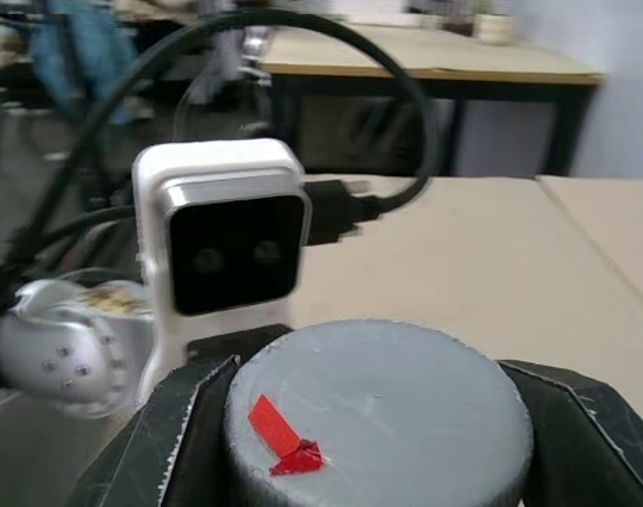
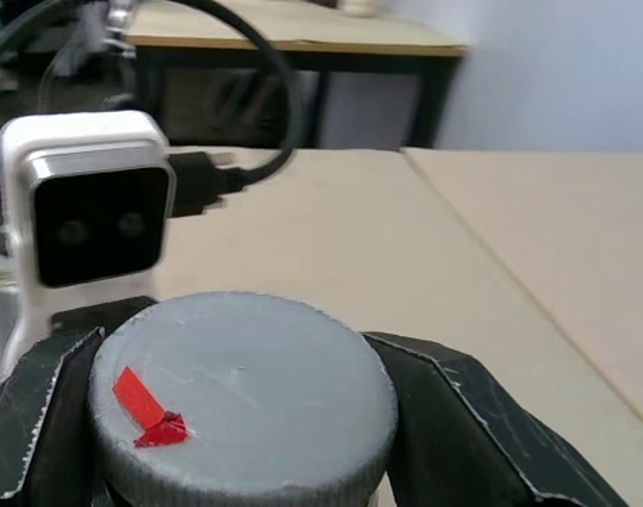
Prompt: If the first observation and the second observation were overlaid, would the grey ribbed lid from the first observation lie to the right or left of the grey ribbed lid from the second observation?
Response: Right.

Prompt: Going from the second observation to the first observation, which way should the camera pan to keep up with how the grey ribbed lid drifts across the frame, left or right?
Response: Right.

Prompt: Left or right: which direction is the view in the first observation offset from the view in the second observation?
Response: Left.

